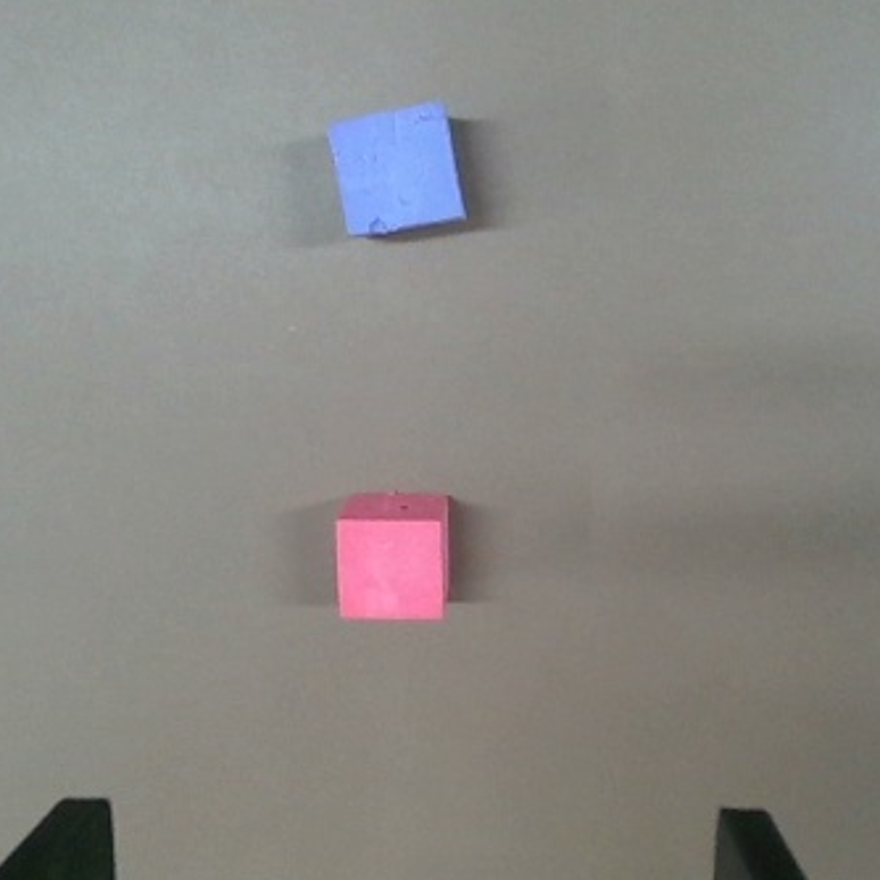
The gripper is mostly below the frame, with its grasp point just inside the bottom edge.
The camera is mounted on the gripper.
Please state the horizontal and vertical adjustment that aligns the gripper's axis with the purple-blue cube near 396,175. Left: 34 millimeters / up: 188 millimeters.
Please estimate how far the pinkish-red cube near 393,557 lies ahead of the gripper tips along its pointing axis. 416 millimeters.
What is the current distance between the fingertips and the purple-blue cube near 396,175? 430 millimeters.
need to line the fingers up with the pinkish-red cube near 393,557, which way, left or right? Left.
